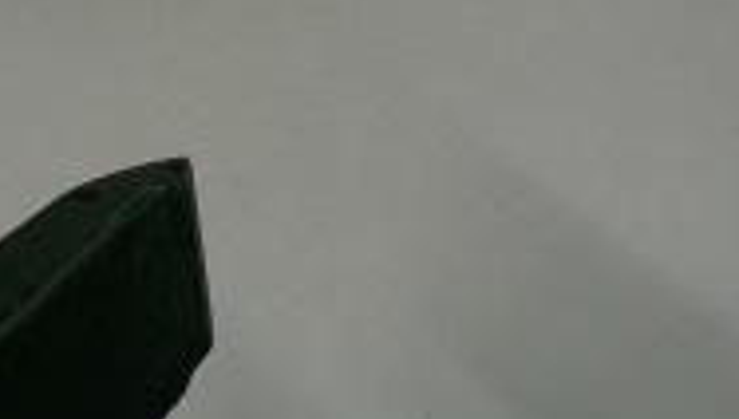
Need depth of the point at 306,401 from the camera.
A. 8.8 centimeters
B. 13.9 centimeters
B
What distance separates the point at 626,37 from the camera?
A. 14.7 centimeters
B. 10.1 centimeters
A
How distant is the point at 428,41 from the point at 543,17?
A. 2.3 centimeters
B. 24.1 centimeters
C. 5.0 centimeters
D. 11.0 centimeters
A
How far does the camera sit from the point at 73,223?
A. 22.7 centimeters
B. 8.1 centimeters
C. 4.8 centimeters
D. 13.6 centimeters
B
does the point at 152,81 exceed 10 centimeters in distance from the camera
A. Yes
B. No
A
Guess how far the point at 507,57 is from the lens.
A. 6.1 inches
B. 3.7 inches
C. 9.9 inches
A
